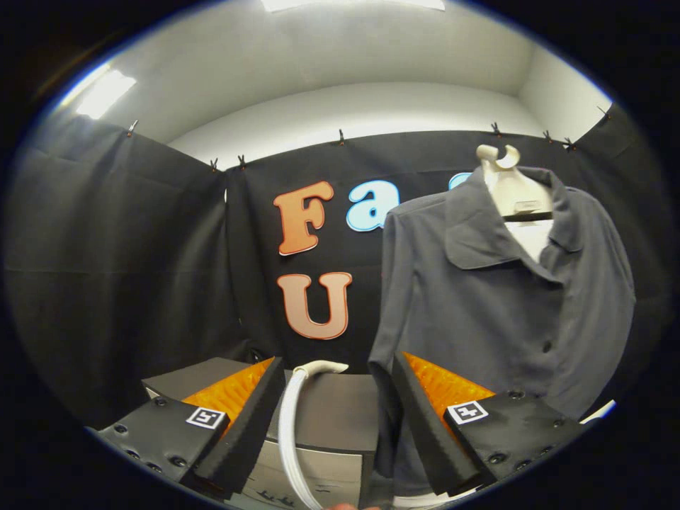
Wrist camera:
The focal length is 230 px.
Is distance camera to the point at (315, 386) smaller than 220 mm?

No.

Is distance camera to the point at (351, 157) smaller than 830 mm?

No.

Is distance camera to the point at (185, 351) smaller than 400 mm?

No.

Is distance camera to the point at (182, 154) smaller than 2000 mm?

Yes.

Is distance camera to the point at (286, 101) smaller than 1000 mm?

No.

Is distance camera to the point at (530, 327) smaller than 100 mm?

No.

